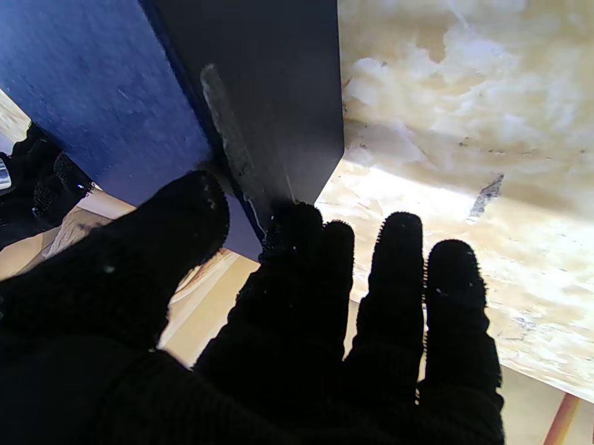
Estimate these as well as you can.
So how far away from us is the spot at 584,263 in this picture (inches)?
I'd estimate 7.0 inches.
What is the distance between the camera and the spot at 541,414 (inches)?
Roughly 12.8 inches from the viewpoint.
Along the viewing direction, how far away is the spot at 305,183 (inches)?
I'd estimate 6.1 inches.
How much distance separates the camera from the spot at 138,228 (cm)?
Approximately 7.3 centimeters.
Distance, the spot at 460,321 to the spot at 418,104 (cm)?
Estimated: 9.1 centimeters.
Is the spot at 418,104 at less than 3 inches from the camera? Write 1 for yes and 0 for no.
0
